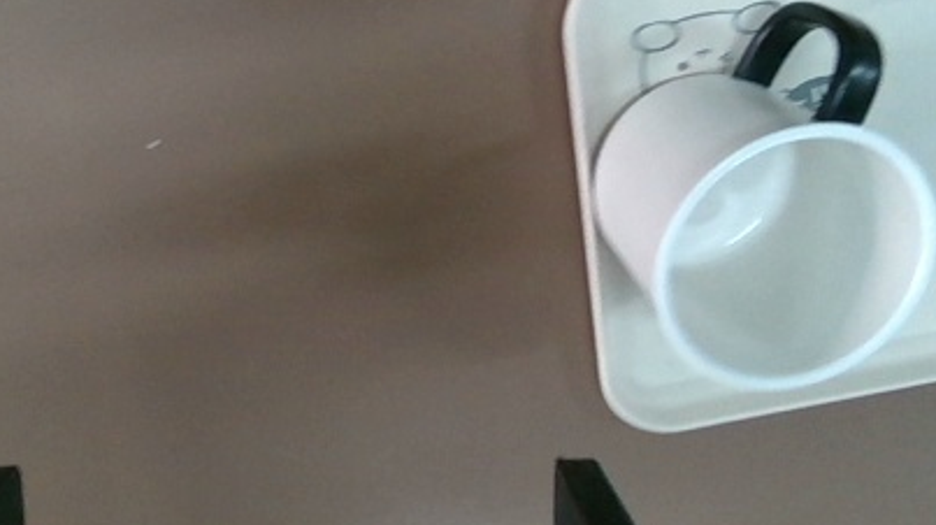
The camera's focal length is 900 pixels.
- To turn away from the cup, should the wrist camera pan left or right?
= left
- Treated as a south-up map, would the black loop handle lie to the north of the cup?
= no
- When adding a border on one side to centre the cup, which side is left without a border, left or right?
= left
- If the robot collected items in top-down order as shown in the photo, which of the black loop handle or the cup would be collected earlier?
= the black loop handle
